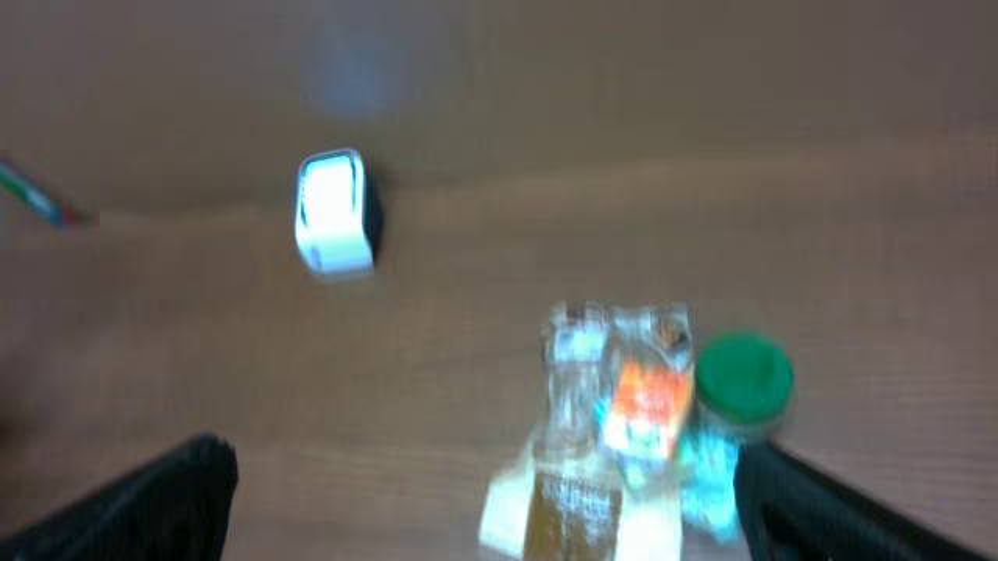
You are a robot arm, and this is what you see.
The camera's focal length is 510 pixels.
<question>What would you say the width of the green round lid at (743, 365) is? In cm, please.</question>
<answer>6.4 cm</answer>
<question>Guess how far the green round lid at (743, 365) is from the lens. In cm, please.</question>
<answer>36.6 cm</answer>
